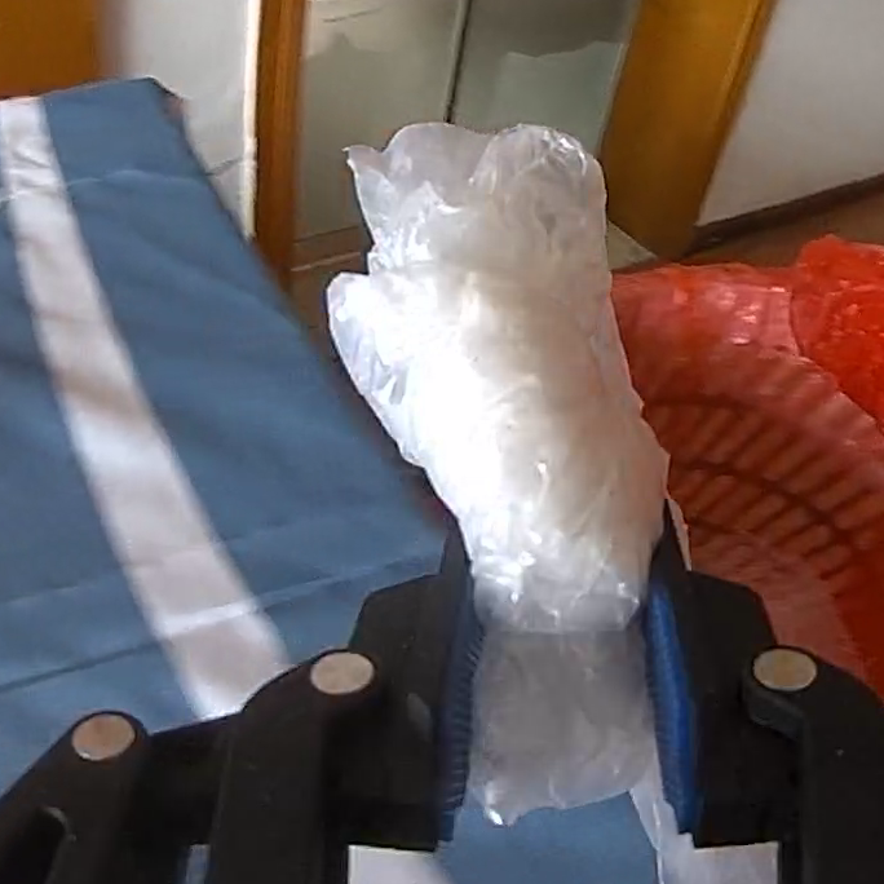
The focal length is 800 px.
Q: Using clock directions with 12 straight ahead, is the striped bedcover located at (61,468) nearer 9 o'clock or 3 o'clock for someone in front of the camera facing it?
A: 3 o'clock
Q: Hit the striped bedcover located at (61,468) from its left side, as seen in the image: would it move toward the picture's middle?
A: yes
